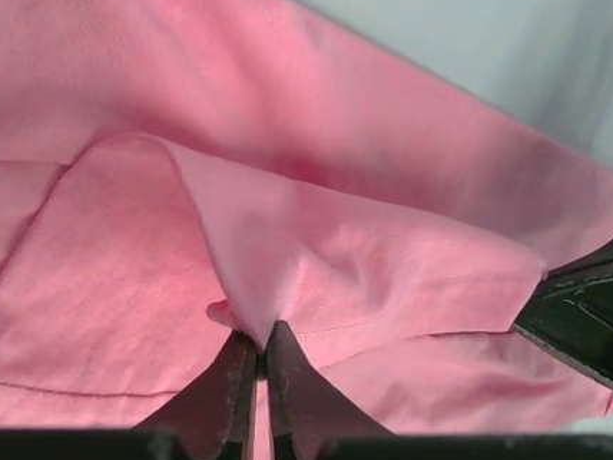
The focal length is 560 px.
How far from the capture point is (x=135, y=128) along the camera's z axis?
16.0cm

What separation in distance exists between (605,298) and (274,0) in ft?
0.642

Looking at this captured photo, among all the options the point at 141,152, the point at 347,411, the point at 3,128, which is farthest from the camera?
the point at 141,152

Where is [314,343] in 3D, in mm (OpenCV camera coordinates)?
(3, 44, 223)

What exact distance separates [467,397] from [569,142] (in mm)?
159

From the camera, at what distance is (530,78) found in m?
0.285

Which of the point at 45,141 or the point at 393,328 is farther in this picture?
the point at 393,328

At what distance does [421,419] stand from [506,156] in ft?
0.488

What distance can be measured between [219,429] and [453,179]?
214 mm

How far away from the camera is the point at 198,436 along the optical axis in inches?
2.96

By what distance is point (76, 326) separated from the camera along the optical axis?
166 mm

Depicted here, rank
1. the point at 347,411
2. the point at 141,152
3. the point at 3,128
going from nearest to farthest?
the point at 347,411
the point at 3,128
the point at 141,152

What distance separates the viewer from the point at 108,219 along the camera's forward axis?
6.49 inches

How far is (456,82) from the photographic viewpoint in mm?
251

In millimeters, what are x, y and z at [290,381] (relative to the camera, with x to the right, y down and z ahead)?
(-3, 27, 101)

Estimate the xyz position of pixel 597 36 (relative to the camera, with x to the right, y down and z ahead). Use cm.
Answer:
(15.1, -10.0, 31.2)

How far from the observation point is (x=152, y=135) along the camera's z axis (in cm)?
16.1

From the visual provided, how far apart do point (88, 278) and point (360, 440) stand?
0.146m

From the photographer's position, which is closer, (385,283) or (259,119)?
(259,119)

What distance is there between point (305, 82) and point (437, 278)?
106mm

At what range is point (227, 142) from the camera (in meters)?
0.181

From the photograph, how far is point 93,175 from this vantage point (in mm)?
158

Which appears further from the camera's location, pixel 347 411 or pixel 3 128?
pixel 3 128
